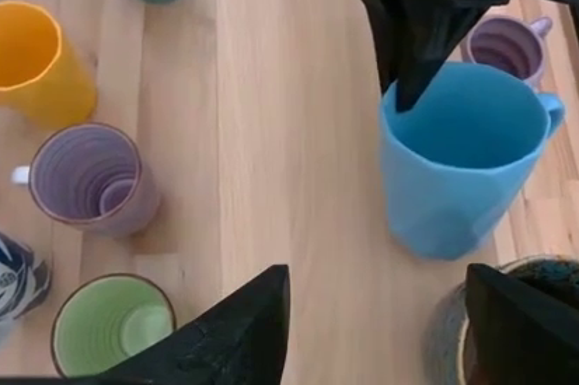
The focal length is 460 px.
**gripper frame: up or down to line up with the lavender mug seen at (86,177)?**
Down.

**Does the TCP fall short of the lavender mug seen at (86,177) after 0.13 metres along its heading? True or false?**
True.

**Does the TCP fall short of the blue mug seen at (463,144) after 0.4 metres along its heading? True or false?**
False.

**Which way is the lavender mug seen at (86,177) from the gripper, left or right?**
Left.

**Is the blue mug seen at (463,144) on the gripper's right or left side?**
Right.

